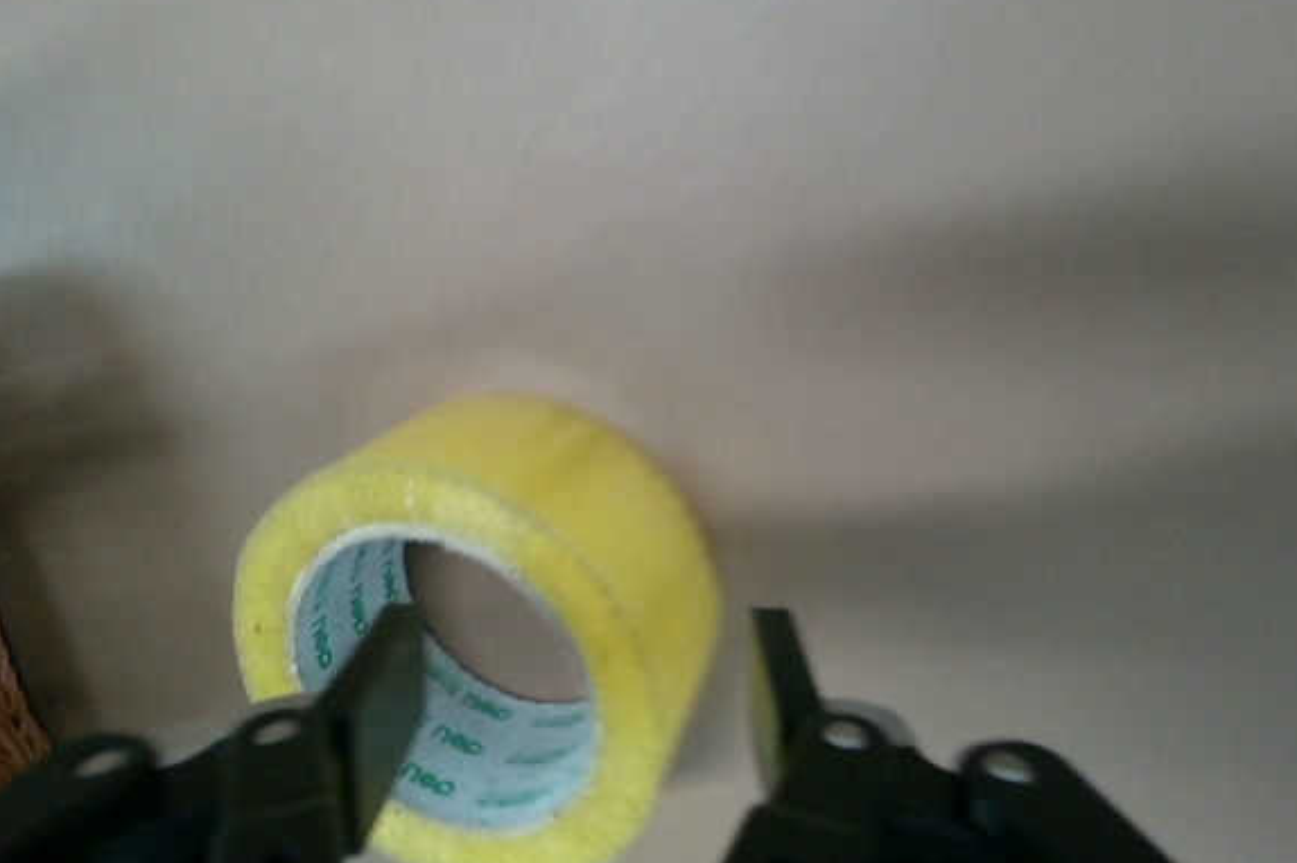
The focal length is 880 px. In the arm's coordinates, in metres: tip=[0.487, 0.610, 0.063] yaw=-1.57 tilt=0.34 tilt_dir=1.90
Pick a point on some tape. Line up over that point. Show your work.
Tape: at (500, 635)
Going straight down, the gripper lands at: (621, 608)
Gap right in the picture ~ -0.053 m
Gap up in the picture ~ -0.042 m
Picture right, in the arm's axes = (cos(yaw), sin(yaw)) = (cos(-1.57), sin(-1.57)) = (0.001, -1.000)
Picture up, in the arm's axes = (-sin(yaw), cos(yaw)) = (1.000, 0.001)
Move = gap right * picture right + gap up * picture up = -0.053 * (0.001, -1.000) + (-0.042) * (1.000, 0.001) = (-0.042, 0.053) m
Goal = tip + move = (0.487, 0.610) + (-0.042, 0.053) = (0.445, 0.663) m
Distance to move = sqrt((-0.042)**2 + 0.053**2) = 0.068 m
Lined up before the move (within 0.02 m)? 0.068 >= 0.02, so no
